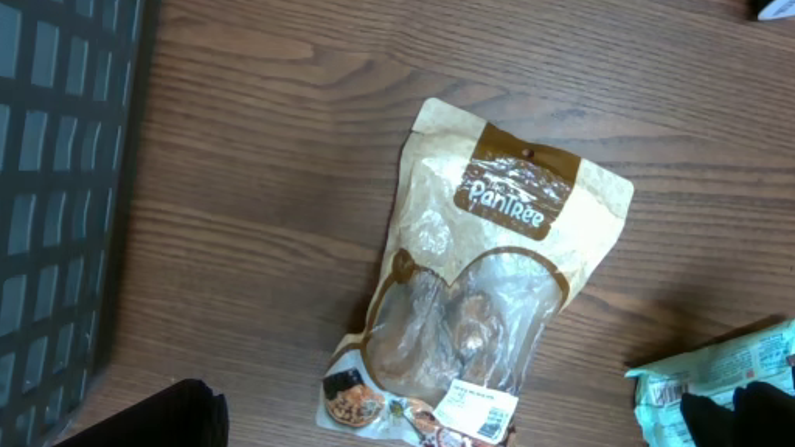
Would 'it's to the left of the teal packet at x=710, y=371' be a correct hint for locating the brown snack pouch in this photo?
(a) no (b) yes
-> (b) yes
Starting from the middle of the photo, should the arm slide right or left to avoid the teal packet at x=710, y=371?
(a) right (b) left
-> (b) left
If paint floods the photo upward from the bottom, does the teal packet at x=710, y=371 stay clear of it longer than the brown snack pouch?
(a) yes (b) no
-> (b) no
